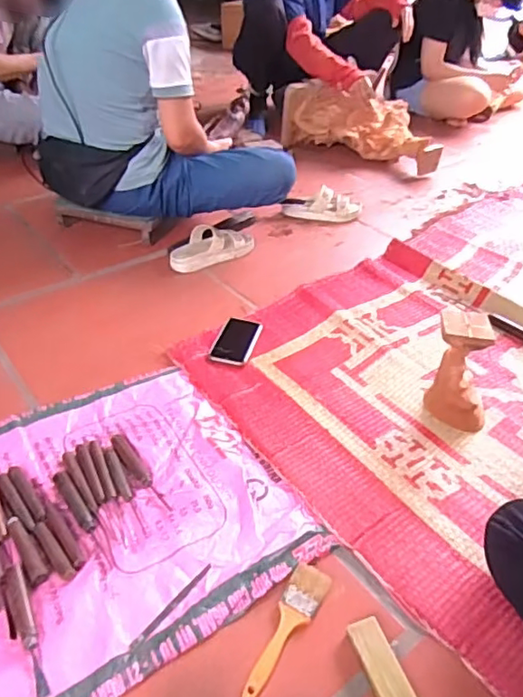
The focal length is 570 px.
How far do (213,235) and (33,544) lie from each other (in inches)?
33.39

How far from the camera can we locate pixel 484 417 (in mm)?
1009

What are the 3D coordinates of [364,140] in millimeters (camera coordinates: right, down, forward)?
(348, -707, 1938)

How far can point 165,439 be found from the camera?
93.9cm

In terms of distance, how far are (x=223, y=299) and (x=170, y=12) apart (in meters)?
0.637

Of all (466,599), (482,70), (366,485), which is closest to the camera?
(466,599)

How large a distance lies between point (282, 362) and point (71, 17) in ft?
2.884

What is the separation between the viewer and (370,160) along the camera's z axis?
200.0 cm

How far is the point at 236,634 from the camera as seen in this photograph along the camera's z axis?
69.7cm

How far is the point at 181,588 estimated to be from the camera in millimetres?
743

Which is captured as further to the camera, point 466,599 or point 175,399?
point 175,399

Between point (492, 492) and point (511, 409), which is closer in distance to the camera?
point (492, 492)

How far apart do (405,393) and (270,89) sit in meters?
1.589

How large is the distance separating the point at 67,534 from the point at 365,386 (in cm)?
56.9

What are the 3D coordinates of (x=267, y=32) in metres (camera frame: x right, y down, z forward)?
(0.021, -1.154, 2.067)

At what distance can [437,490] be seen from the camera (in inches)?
34.70

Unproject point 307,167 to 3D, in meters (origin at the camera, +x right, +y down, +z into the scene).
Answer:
(0.158, -0.628, 1.978)

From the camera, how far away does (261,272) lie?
1381 millimetres

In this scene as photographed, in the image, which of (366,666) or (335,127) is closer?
(366,666)

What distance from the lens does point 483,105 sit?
2.201m

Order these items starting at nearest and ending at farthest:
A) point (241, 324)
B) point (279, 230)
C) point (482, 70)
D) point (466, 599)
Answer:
point (466, 599) → point (241, 324) → point (279, 230) → point (482, 70)

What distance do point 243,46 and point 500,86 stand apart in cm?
106.8

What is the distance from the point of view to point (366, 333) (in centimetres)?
120.0
